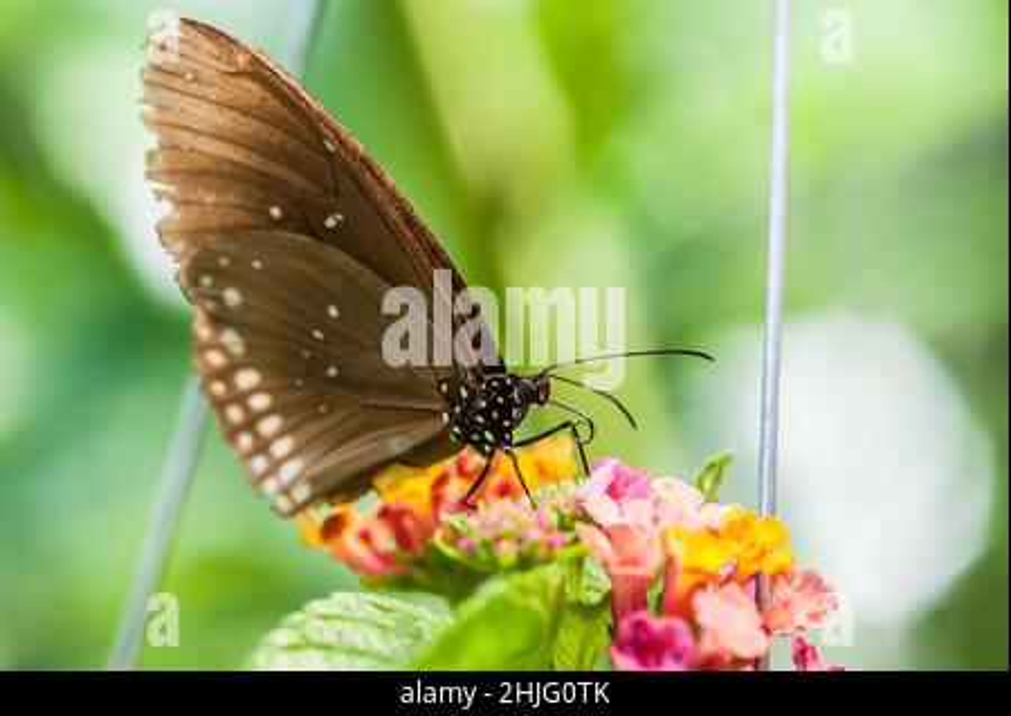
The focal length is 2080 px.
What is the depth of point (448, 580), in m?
0.195
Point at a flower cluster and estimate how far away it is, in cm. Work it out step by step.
Position in the image: (609, 528)
Edge pixels: (304, 515), (834, 604)
Size in the image = sqrt((834 - 304)^2 + (604 - 515)^2) = 537 px
Physical size: about 4.4 cm
Distance = focal length * physical size / size in the image = 2080 * 4.4 / 537 = 17.0 cm
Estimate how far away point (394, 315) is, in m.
0.216
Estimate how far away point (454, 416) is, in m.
0.221
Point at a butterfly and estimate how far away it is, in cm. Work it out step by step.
Position in the image: (313, 286)
Edge pixels: (156, 34), (466, 501)
Size in the image = sqrt((466 - 156)^2 + (501 - 34)^2) = 561 px
Physical size: about 5.7 cm
Distance = focal length * physical size / size in the image = 2080 * 5.7 / 561 = 21.1 cm
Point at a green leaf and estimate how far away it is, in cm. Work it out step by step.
Position in the image: (349, 634)
Edge pixels: (257, 649), (448, 620)
Size in the image = sqrt((448 - 257)^2 + (649 - 620)^2) = 193 px
Physical size: about 1.5 cm
Distance = focal length * physical size / size in the image = 2080 * 1.5 / 193 = 16.2 cm
